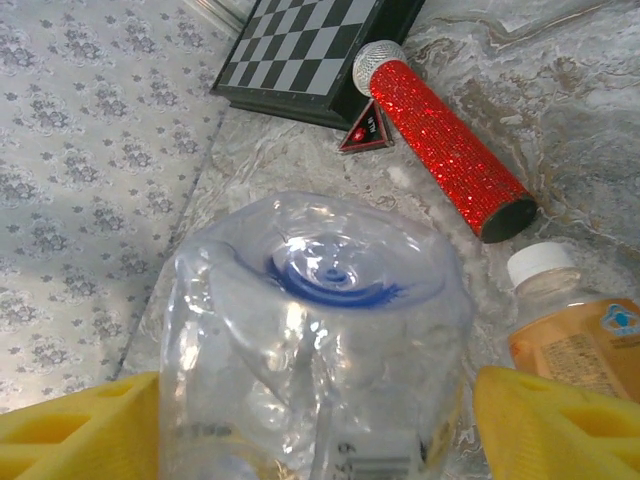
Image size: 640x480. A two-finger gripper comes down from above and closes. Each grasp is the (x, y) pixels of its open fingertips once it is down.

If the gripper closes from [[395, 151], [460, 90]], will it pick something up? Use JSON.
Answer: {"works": true}

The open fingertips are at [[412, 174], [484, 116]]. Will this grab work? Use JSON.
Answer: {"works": true}

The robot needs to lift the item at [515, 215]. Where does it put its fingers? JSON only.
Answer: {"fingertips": [[407, 161], [469, 106]]}

